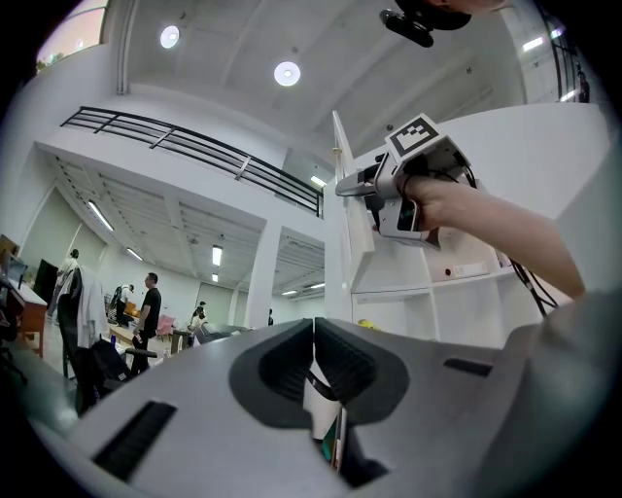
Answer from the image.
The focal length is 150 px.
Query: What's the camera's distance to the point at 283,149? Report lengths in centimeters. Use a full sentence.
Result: By my estimate, the point at 283,149 is 313 cm from the camera.
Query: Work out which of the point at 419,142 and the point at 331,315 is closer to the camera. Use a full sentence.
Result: In the comparison between the point at 419,142 and the point at 331,315, the closer to the camera is the point at 419,142.
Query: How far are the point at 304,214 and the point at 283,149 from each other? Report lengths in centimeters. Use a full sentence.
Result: The vector from the point at 304,214 to the point at 283,149 has a length of 209 cm.
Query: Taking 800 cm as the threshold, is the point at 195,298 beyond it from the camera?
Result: Nope.
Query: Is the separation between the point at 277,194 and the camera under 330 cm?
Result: Yep.
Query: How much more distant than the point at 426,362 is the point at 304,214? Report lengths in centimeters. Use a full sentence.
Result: The camera's distance to the point at 304,214 is greater than its distance to the point at 426,362 by 231 cm.
